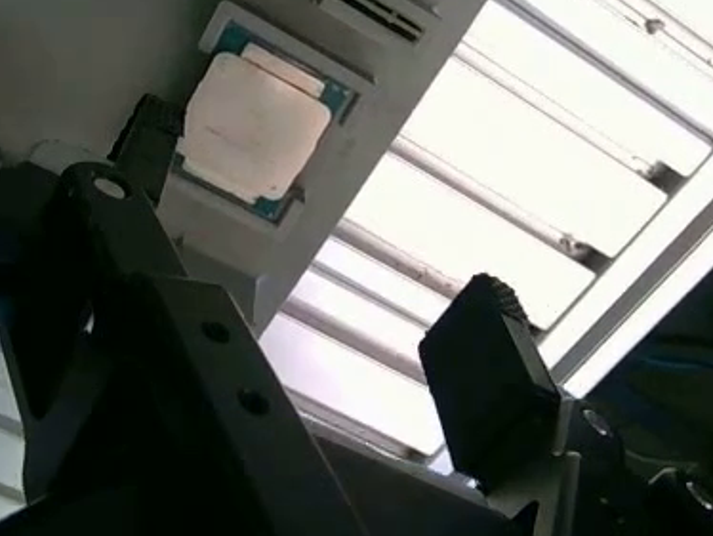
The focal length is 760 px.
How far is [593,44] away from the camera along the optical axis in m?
0.26

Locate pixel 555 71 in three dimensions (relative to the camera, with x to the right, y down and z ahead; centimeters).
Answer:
(6.8, -6.8, 26.7)

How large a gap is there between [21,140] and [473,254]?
0.17 m

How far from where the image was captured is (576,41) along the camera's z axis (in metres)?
0.26

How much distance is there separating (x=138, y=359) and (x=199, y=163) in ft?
0.57

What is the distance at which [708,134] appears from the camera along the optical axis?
285 millimetres

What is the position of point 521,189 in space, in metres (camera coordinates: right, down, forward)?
(0.060, -0.029, 0.288)

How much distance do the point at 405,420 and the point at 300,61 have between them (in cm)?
17.0

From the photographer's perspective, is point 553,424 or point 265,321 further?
point 265,321

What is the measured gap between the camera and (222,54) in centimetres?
23.2

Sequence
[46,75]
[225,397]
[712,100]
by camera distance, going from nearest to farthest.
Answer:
[225,397] → [46,75] → [712,100]

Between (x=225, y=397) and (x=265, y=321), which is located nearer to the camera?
(x=225, y=397)

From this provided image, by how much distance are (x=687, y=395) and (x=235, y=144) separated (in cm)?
128.7

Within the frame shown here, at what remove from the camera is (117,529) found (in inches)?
2.74

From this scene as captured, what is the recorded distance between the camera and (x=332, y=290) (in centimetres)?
30.2

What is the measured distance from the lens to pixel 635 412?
1368mm

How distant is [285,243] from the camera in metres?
0.28

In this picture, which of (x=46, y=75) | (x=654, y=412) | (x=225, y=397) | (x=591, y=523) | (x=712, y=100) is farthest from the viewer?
(x=654, y=412)

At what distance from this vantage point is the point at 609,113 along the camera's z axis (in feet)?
0.91

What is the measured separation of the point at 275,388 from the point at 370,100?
0.584 ft

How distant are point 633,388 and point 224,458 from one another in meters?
1.37

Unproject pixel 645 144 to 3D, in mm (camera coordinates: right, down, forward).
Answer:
(104, -45, 284)

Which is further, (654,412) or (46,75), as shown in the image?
(654,412)
